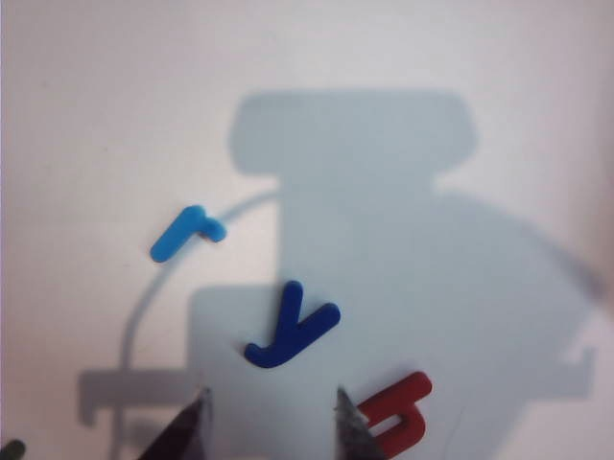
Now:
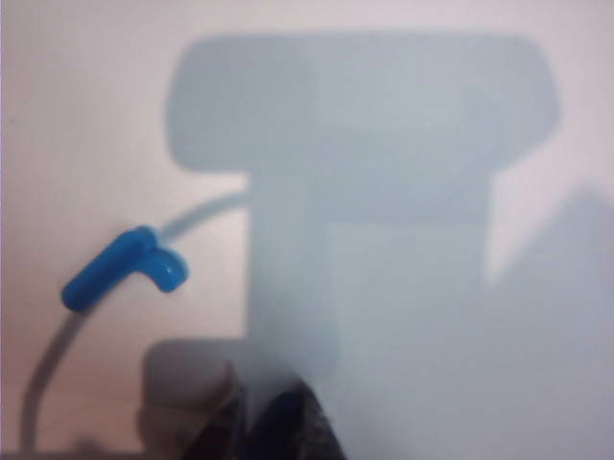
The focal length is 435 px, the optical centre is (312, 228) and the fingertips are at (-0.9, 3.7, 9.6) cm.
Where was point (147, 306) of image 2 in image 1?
[208, 262]
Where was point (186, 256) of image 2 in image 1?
[230, 227]
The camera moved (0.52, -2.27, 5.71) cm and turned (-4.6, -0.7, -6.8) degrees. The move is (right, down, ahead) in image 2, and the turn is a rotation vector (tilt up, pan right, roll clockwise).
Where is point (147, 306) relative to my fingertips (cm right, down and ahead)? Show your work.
Match in image 1: (208, 262)
Lens distortion: small
With the camera's turn undone = (208, 262) rotated by (4.6, 0.7, 6.8) degrees = (213, 215)
Shift in y = 215 − 306 = -91 px
Pixels from centre = 215 − 228 = -13 px
Depth = (focal length × move down − pixels from centre × move ahead) ÷ shift = (435 × (-2.27) − (-13) × 5.71) ÷ (-91) = (-987.45 − (-74.23)) ÷ (-91) = -913.22 ÷ (-91) = 10.0 cm
Right of the camera = (x − centre x) × depth ÷ focal length = (147 − 312) × 10.0 ÷ 435 = -3.8 cm
Down from the camera = (y − centre y) × depth ÷ focal length = (306 − 228) × 10.0 ÷ 435 = 1.8 cm
From the fingertips = (right, down, depth) − fingertips = (-3.8, 1.8, 10.0) − (-0.9, 3.7, 9.6) = (-2.9, -1.9, 0.4) cm
If I closed now, would that point be between the fingertips? maybe
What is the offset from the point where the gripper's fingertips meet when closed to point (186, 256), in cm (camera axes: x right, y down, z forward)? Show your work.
Match in image 1: (230, 227)
Lens distortion: small
With the camera's turn undone = (230, 227) rotated by (4.6, 0.7, 6.8) degrees = (238, 183)
Shift in y = 183 − 256 = -73 px
Pixels from centre = 183 − 228 = -45 px
Depth = (focal length × move down − pixels from centre × move ahead) ÷ shift = (435 × (-2.27) − (-45) × 5.71) ÷ (-73) = (-987.45 − (-256.95)) ÷ (-73) = -730.5 ÷ (-73) = 10.0 cm
Right of the camera = (x − centre x) × depth ÷ focal length = (186 − 312) × 10.0 ÷ 435 = -2.9 cm
Down from the camera = (y − centre y) × depth ÷ focal length = (256 − 228) × 10.0 ÷ 435 = 0.6 cm
From the fingertips = (right, down, depth) − fingertips = (-2.9, 0.6, 10.0) − (-0.9, 3.7, 9.6) = (-2.0, -3.1, 0.4) cm
If I closed now, would that point be between the fingertips? no
